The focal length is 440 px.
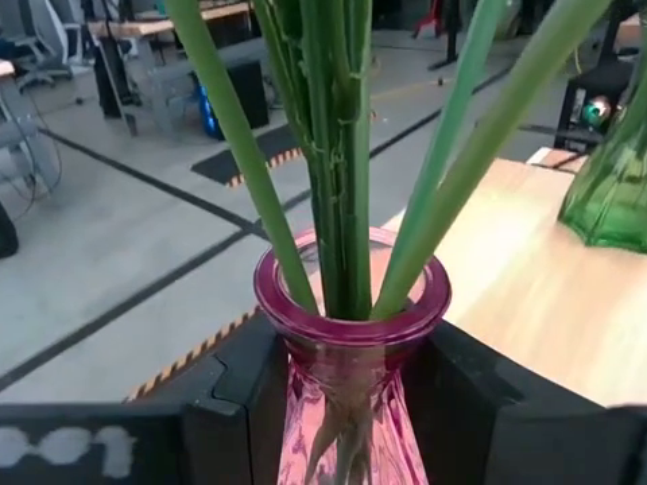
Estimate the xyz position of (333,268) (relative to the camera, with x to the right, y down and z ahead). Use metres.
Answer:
(0.002, 0.005, 0.085)

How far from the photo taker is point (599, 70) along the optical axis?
2.13 m

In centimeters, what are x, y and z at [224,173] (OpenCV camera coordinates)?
(-63.6, -44.4, 278.0)

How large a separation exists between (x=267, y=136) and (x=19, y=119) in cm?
154.3

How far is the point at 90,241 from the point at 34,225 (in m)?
0.49

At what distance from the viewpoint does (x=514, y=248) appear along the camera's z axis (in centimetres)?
28.3

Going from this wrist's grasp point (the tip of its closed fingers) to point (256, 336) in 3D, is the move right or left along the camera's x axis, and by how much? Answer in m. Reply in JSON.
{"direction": "left", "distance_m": 0.019}

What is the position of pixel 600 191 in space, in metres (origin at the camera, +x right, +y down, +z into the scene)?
(0.172, -0.031, 0.275)

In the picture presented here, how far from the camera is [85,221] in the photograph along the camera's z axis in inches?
96.11

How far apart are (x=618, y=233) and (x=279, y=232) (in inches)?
10.60

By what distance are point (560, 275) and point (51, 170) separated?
10.129 feet

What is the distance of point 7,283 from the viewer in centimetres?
201.7

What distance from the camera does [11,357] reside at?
63.82 inches

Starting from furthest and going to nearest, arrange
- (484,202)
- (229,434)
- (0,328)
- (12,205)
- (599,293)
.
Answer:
(12,205)
(0,328)
(484,202)
(599,293)
(229,434)

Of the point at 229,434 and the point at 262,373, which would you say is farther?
the point at 262,373

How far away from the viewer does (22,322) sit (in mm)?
1782

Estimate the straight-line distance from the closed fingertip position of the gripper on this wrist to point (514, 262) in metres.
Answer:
0.20

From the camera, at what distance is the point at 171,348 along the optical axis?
1.60m

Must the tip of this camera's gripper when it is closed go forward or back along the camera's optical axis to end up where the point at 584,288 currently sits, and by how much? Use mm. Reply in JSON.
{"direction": "forward", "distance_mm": 139}

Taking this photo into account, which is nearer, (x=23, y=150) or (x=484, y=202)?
(x=484, y=202)

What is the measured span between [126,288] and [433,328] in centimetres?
203.7

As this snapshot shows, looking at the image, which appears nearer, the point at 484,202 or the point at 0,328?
the point at 484,202

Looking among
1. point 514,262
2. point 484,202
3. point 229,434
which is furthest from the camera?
point 484,202

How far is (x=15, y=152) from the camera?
8.100ft

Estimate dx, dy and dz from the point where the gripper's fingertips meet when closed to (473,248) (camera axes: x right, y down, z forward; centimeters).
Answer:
(9.1, -1.6, 17.7)

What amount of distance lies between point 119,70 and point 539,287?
3908mm

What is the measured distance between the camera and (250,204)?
2.43m
